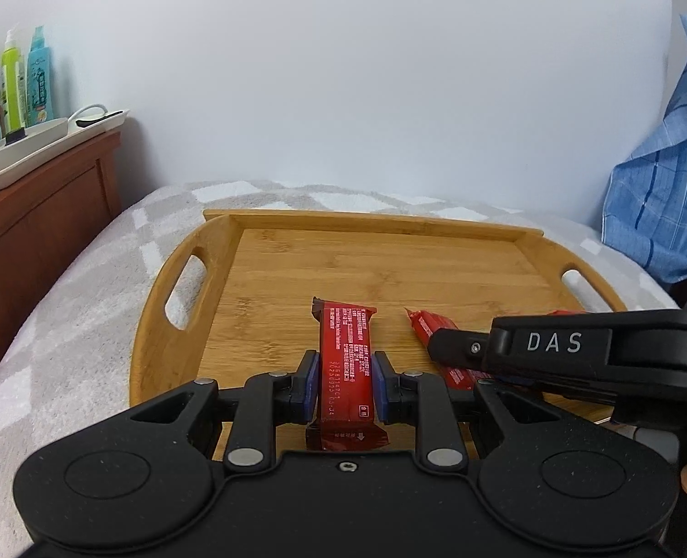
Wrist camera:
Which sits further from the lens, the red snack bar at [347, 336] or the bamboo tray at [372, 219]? The bamboo tray
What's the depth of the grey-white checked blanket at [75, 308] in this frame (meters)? Approx. 0.235 meters
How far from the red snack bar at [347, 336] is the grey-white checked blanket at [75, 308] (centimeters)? Approx. 25.3 centimeters
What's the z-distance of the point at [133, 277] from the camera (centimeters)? Approx. 27.0 centimeters
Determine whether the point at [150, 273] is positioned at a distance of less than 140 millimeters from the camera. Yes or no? No
